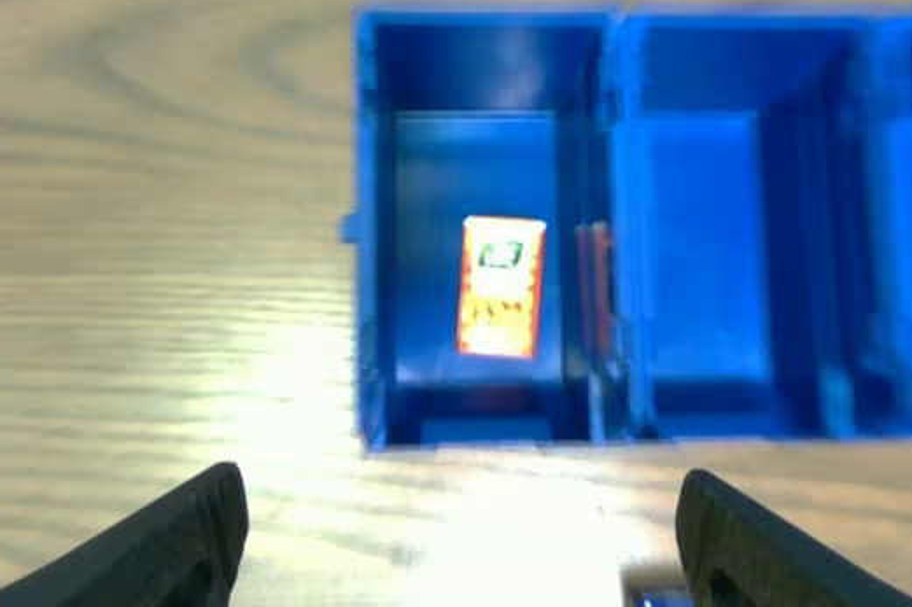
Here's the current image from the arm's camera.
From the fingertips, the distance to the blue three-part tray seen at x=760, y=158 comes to 11 in.
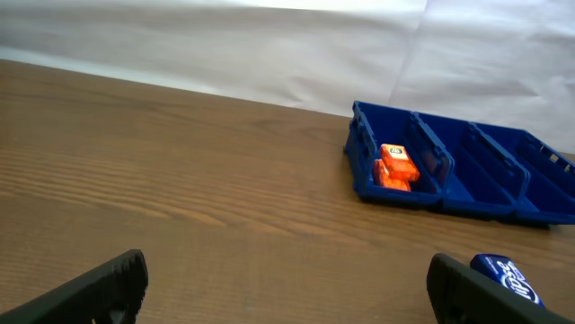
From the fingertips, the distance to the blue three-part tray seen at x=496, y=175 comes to 17 in.
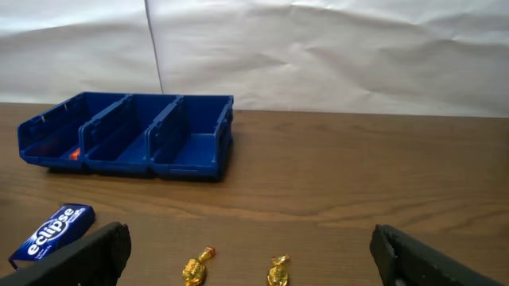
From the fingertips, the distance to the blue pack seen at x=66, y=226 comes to 11 in.
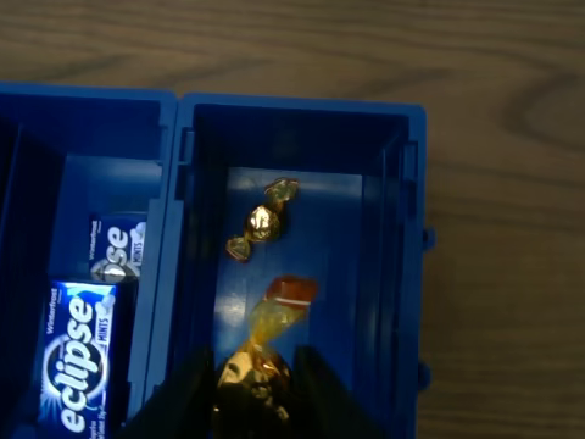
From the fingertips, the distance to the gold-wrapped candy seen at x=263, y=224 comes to 5 in.
